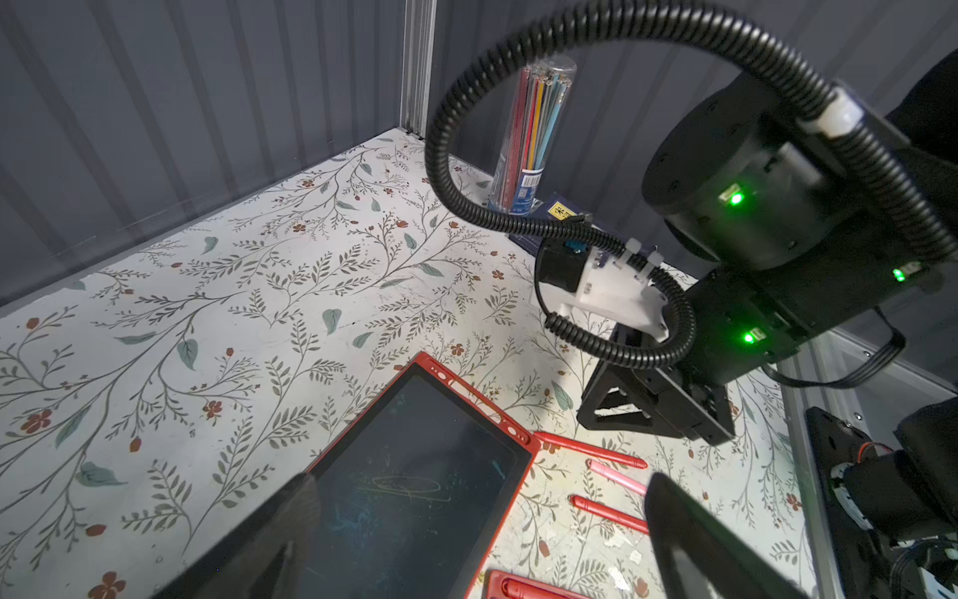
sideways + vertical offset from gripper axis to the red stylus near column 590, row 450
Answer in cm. right: 10.6 and down: 17.5
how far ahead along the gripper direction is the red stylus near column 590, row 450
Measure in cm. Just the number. 16.0
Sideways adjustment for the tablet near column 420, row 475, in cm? left: 4.7
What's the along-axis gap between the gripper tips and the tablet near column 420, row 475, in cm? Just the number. 11.9
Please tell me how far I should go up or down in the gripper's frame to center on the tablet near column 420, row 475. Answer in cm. down: 15.4
